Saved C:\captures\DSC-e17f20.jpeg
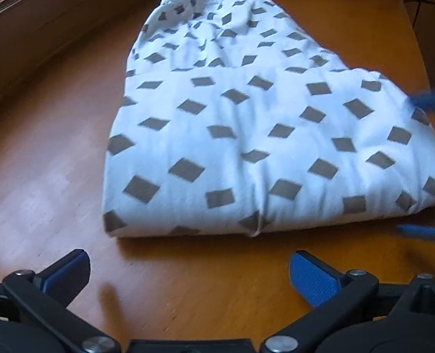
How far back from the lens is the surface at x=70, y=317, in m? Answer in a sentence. The camera sees the surface at x=70, y=317 at a depth of 0.065 meters.
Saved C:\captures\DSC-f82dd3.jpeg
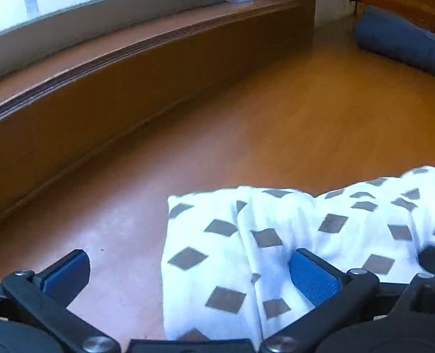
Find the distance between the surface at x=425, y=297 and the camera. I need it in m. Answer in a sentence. In this image, the depth of the surface at x=425, y=297 is roughly 0.075 meters.
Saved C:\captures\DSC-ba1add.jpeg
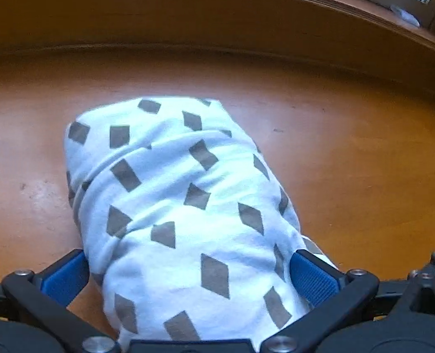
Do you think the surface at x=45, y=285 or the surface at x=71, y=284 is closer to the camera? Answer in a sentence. From the camera's viewpoint, the closer of the surface at x=45, y=285 and the surface at x=71, y=284 is the surface at x=45, y=285.
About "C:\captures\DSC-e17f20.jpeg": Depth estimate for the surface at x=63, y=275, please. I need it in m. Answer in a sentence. The surface at x=63, y=275 has a depth from the camera of 0.100 meters.
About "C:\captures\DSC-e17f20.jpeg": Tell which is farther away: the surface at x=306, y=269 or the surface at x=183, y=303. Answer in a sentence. Checking the surface at x=306, y=269 against the surface at x=183, y=303, the farther from the camera turns out to be the surface at x=183, y=303.
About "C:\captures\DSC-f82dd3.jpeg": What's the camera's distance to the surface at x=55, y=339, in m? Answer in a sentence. The surface at x=55, y=339 is at a depth of 0.056 meters.
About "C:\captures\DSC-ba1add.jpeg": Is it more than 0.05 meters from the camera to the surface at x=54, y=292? yep
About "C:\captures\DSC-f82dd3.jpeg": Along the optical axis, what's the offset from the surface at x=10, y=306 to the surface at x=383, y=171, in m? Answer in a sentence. The depth gap between the surface at x=10, y=306 and the farther surface at x=383, y=171 is 0.217 meters.
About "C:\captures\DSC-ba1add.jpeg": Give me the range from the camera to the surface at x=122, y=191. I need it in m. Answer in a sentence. From where the picture was taken, the surface at x=122, y=191 is about 0.127 meters away.
